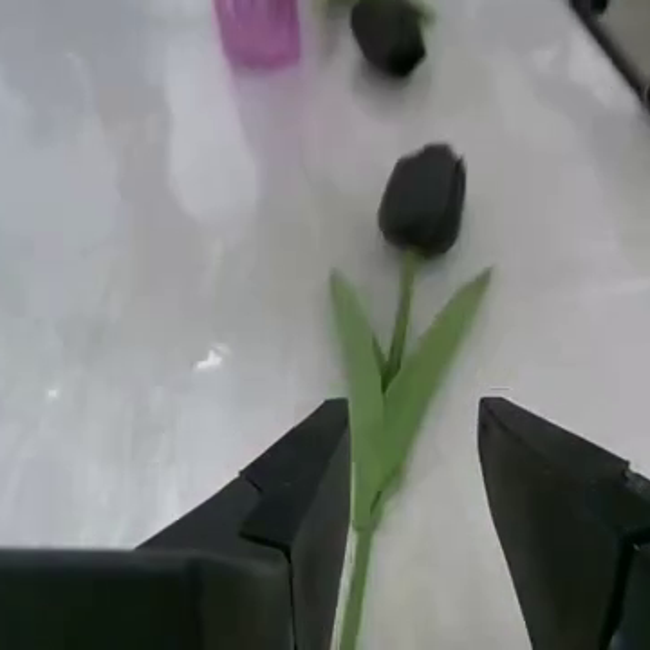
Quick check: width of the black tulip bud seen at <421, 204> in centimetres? ~3.1 centimetres
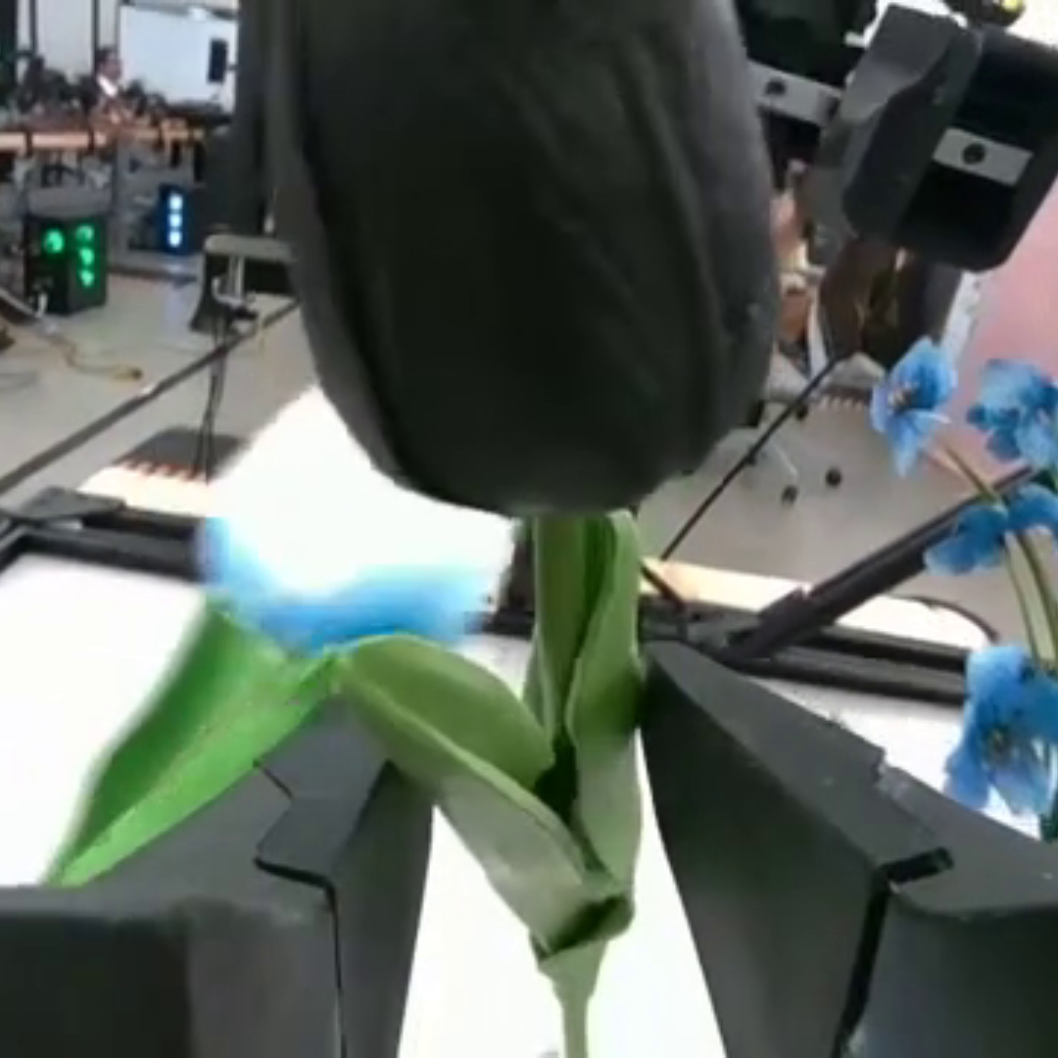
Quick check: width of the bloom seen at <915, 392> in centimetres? ~2.5 centimetres
